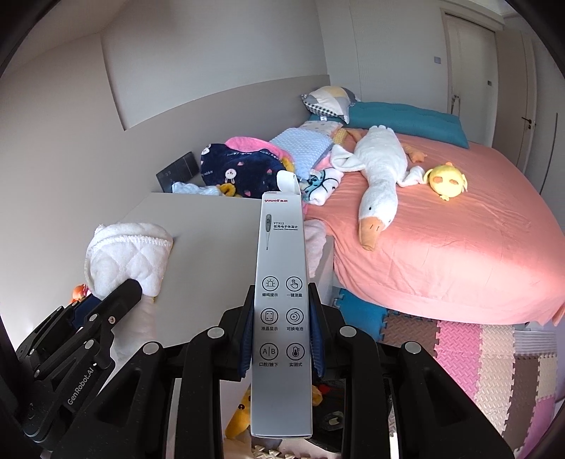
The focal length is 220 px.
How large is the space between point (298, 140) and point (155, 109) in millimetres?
668

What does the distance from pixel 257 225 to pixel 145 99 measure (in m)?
0.565

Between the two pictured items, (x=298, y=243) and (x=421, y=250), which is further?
(x=421, y=250)

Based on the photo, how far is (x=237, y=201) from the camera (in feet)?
1.416

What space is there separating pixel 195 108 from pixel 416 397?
2.907 ft

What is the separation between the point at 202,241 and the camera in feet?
1.167

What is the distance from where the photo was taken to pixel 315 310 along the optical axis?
9.4 centimetres

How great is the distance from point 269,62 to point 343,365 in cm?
147.4

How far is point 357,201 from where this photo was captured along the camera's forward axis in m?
0.816

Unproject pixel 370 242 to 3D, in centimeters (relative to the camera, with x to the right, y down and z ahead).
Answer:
(28.1, 1.6, 65.7)

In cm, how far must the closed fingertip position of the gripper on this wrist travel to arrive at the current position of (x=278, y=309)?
3.1

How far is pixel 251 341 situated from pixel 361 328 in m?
0.980

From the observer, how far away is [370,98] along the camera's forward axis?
7.026ft

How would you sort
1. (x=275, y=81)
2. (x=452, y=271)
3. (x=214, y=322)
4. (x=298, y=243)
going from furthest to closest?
(x=275, y=81)
(x=452, y=271)
(x=214, y=322)
(x=298, y=243)

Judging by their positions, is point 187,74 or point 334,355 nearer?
point 334,355

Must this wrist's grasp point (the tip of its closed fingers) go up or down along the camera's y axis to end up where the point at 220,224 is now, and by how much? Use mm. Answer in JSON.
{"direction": "up", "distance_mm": 60}

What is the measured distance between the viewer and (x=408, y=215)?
28.47 inches

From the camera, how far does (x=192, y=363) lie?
0.060 meters

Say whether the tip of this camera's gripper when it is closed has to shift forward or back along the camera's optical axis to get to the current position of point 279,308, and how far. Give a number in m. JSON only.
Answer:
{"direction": "back", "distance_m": 0.030}

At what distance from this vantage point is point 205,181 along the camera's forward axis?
699 millimetres

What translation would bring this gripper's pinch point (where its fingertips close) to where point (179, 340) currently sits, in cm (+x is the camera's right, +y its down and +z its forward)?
(-12.9, 9.0, 9.5)

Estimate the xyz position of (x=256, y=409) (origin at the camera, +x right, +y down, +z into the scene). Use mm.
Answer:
(-12, 76, 74)

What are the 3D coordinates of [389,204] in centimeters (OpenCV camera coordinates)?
(36.0, -11.0, 66.7)

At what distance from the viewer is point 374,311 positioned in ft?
3.136

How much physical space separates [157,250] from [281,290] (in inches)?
4.04

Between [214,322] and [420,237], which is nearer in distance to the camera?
[214,322]

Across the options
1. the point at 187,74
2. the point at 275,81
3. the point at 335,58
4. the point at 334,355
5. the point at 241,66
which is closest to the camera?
the point at 334,355
